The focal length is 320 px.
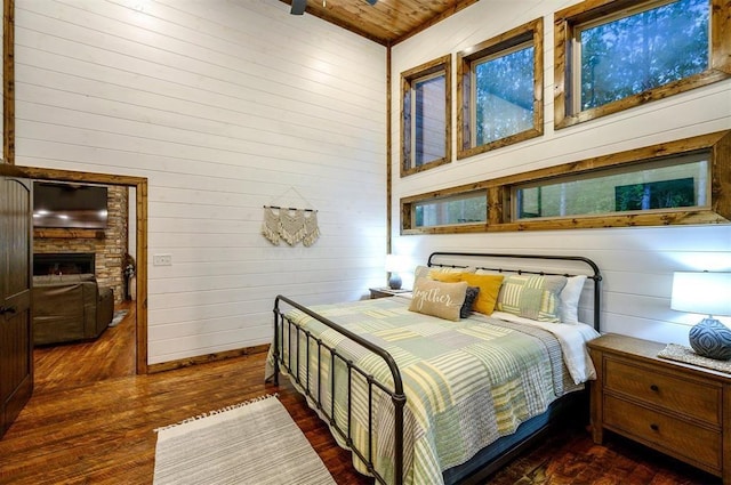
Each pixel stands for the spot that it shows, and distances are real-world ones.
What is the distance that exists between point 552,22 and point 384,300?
10.9 ft

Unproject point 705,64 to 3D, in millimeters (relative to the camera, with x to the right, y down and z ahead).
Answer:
(2542, -1333, 2383)

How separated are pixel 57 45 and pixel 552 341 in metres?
4.98

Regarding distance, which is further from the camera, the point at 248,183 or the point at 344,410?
the point at 248,183

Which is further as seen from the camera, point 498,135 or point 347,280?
point 347,280

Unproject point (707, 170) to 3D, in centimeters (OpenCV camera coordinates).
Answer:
(249, -52, 232)

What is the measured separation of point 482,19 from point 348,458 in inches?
185

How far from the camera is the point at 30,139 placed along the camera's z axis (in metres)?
2.89

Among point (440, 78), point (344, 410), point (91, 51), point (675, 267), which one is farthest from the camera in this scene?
point (440, 78)

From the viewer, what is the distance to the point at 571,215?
121 inches

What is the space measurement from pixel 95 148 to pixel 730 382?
16.8ft

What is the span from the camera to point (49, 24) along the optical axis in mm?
2959

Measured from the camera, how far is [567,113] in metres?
3.11

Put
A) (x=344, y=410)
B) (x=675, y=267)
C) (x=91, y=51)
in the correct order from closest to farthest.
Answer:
(x=344, y=410)
(x=675, y=267)
(x=91, y=51)

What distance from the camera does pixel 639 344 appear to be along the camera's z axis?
233 cm

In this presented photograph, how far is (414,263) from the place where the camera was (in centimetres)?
471

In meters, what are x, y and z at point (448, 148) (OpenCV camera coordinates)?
(1.10, -1.24, 4.23)

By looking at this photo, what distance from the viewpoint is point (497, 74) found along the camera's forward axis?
387 cm

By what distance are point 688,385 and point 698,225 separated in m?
1.14

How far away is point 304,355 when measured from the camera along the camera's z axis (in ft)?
8.50

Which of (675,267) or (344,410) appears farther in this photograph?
(675,267)

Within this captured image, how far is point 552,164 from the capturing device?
3168 mm

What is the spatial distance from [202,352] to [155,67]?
10.4 ft
